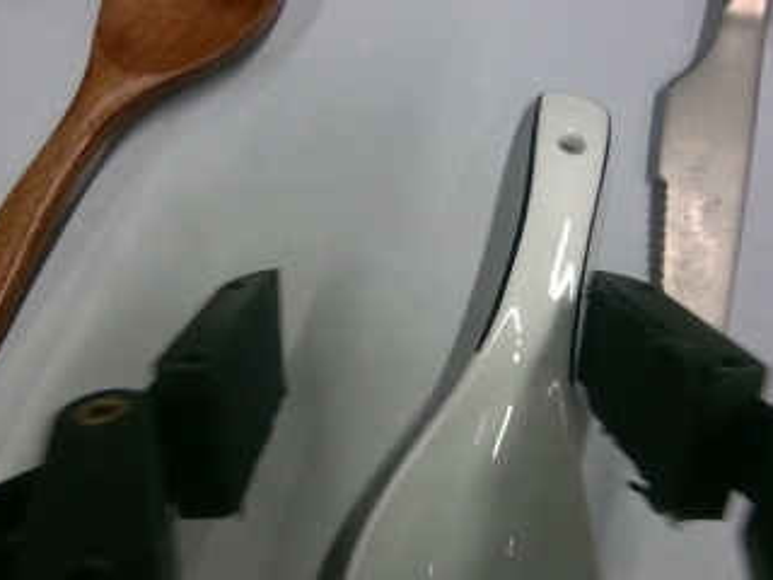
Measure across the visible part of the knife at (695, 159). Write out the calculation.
Physical size ≈ 2.2 cm
Endpoints: (655, 154), (751, 166)
Size in pixels = √((751 − 655)² + (166 − 154)²) = 97 px
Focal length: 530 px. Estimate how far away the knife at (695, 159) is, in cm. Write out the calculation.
Depth = focal length × physical size / size in pixels = 530 × 2.2 / 97 = 12.0 cm
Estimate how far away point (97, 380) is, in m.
0.109
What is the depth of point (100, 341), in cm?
11.1
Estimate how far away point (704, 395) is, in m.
0.064
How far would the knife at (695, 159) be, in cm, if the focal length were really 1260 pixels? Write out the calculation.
Depth = focal length × physical size / size in pixels = 1260 × 2.2 / 97 = 28.6 cm
